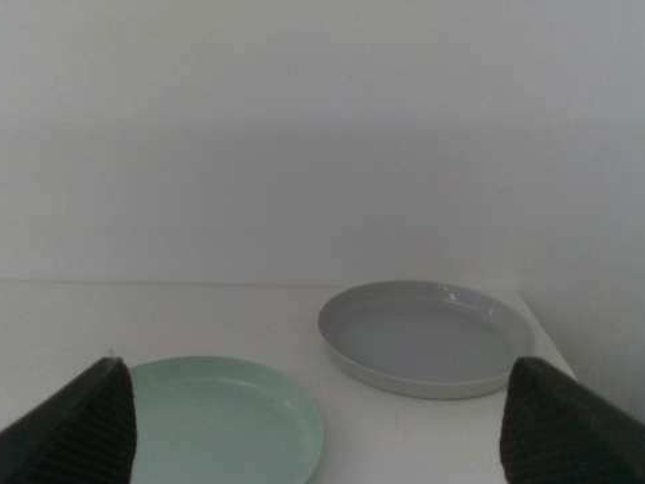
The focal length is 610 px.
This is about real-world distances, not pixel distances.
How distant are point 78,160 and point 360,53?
0.991ft

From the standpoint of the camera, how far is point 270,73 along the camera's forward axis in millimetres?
588

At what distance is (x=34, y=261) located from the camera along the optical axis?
0.643 m

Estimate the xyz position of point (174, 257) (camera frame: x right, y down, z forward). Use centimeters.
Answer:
(-16.1, 1.7, 64.8)

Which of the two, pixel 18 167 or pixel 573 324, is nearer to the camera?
pixel 18 167

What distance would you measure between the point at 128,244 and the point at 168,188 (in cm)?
7.8

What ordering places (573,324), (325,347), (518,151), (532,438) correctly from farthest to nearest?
(573,324), (518,151), (325,347), (532,438)

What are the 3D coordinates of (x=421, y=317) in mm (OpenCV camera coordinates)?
(97, 75, 608)

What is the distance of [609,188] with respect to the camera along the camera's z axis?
0.641m

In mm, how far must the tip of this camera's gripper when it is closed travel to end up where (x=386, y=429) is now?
340

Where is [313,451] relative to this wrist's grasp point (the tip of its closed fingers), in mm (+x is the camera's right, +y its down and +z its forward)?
(-5, 107, 287)

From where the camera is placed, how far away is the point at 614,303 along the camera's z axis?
2.249 ft

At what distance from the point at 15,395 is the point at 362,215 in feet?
1.199

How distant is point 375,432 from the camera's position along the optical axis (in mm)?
436

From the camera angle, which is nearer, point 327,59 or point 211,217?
point 327,59

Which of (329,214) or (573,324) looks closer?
(329,214)

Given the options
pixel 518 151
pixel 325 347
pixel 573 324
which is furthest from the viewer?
pixel 573 324

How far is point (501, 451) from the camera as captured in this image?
4.84 inches

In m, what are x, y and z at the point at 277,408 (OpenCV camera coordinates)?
(-0.034, 0.125, 0.455)

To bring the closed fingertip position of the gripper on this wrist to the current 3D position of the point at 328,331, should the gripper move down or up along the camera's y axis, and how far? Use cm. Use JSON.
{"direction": "down", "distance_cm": 5.0}

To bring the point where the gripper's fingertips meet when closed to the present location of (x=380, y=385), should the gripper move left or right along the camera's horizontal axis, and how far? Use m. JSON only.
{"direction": "right", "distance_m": 0.047}

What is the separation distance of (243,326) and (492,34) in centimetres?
36.1

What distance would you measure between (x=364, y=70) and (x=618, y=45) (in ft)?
0.776

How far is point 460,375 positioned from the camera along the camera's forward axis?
0.511 m

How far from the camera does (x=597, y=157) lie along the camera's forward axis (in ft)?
2.065

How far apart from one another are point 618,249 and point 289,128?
1.206ft

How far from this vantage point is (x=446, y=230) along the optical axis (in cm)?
65.0
